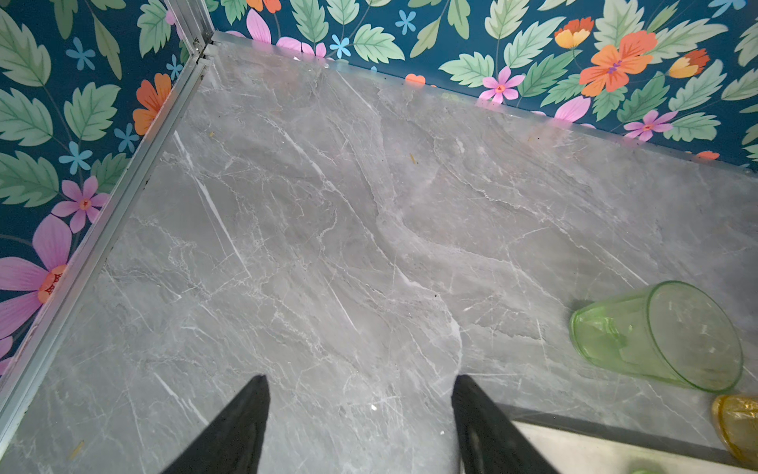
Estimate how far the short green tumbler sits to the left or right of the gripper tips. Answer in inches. right: 9.6 inches
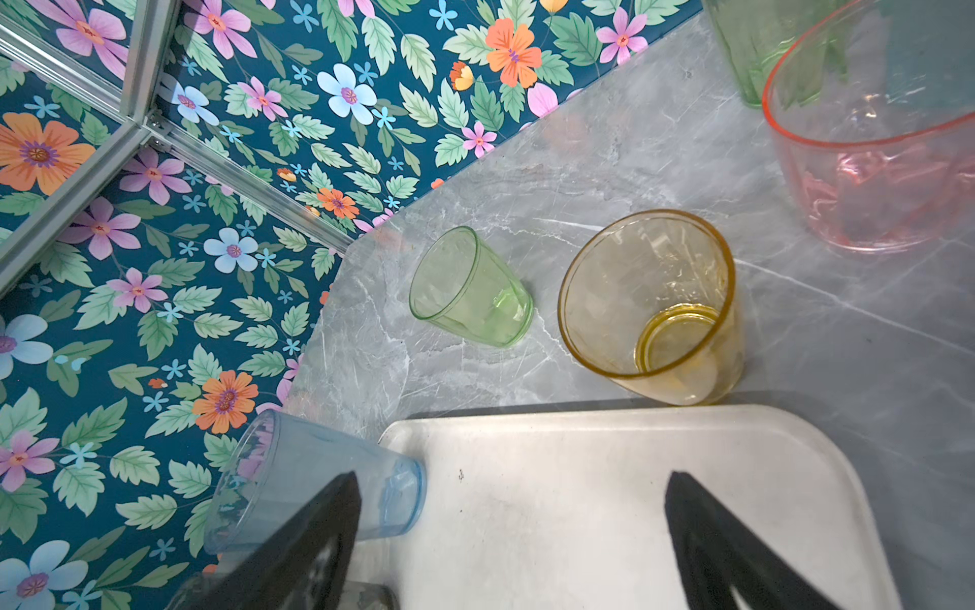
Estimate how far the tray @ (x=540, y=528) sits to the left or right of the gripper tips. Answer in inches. right: 0.9 inches
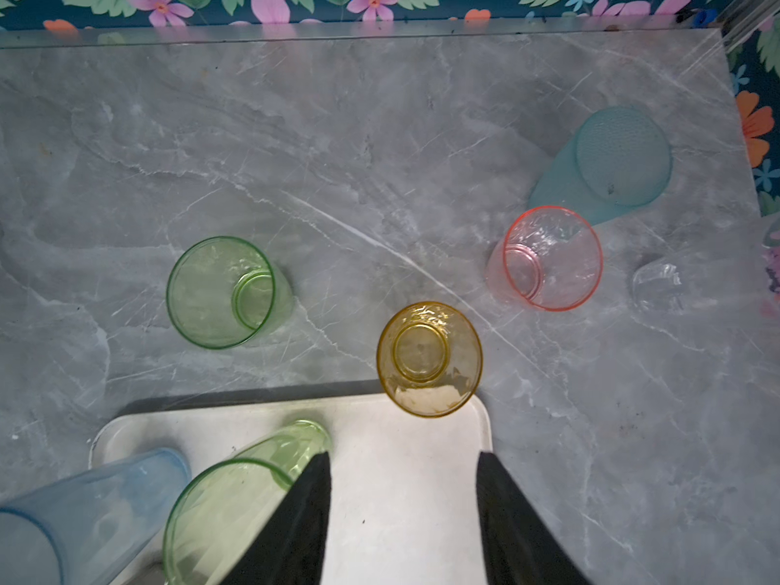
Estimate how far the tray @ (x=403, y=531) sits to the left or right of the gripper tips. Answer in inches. right: 0.2 inches
